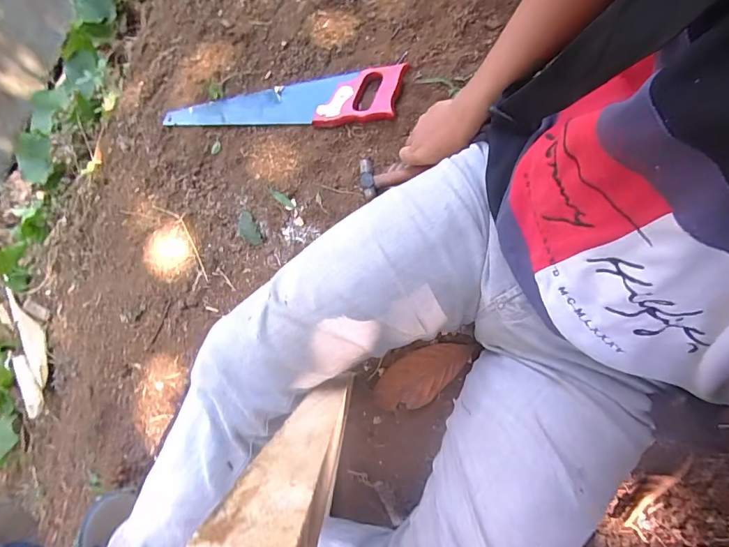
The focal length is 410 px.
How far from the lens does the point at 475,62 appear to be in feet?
2.083

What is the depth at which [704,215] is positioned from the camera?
0.692ft

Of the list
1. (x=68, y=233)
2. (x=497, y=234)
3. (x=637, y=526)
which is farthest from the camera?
(x=68, y=233)

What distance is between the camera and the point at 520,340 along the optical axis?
0.395 meters

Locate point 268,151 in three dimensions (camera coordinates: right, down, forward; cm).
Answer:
(-16.2, -20.5, 68.7)

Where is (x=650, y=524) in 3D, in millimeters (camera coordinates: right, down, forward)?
(338, 297, 485)

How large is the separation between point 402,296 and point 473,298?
82 millimetres

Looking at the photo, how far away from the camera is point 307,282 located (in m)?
0.407

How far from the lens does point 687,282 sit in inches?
9.77

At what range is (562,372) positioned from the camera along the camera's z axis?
1.274 ft

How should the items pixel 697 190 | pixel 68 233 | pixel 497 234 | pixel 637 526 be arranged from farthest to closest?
pixel 68 233 → pixel 637 526 → pixel 497 234 → pixel 697 190

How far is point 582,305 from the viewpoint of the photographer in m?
0.320

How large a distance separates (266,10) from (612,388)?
82.2 cm

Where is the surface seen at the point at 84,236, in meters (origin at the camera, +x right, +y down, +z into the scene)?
(-0.797, -0.104, 1.156)

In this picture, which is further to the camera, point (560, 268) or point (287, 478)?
point (560, 268)

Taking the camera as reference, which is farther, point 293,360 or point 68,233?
point 68,233

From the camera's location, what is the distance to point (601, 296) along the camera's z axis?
30.1 cm

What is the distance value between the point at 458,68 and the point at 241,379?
555 millimetres

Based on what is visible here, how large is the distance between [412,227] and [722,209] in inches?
9.55

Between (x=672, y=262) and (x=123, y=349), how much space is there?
809 mm

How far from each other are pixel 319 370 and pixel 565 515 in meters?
0.256

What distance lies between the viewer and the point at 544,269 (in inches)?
13.29
